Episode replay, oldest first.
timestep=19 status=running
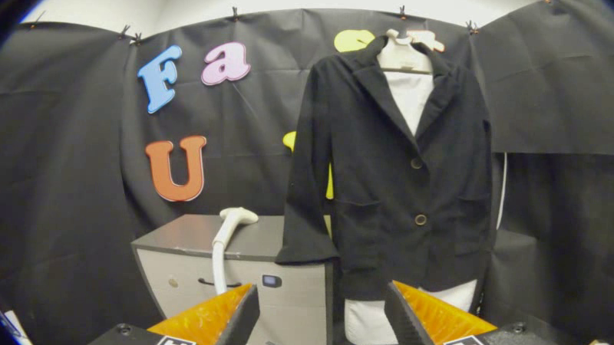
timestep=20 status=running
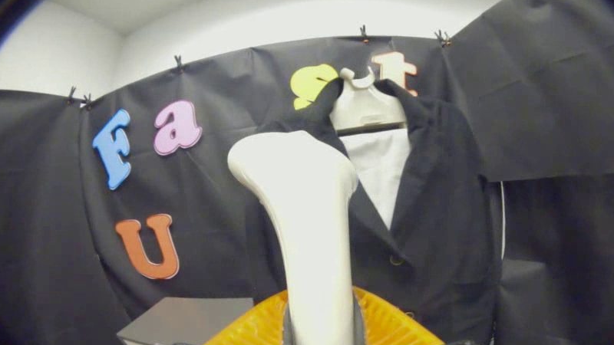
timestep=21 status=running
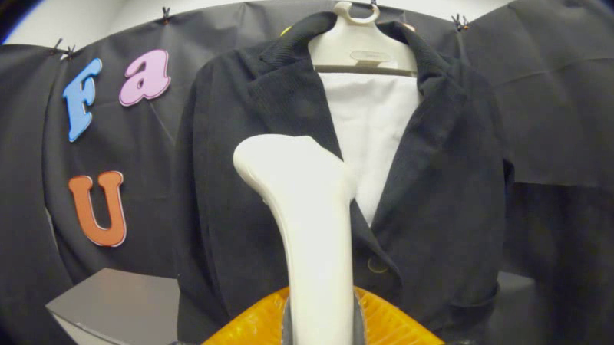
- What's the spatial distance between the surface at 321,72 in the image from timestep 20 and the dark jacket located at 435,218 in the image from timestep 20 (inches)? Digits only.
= 28.8
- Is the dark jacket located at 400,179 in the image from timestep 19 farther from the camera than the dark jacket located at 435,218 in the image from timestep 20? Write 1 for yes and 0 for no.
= 1
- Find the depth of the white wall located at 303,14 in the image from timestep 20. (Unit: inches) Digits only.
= 36.6
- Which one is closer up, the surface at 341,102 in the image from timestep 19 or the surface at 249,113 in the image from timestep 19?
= surface at 341,102 in the image from timestep 19
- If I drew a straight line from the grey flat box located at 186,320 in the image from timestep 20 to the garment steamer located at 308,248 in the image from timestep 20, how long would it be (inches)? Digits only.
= 25.3
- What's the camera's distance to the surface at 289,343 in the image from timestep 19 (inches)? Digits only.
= 21.0
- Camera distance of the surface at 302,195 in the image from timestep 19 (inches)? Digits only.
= 21.7
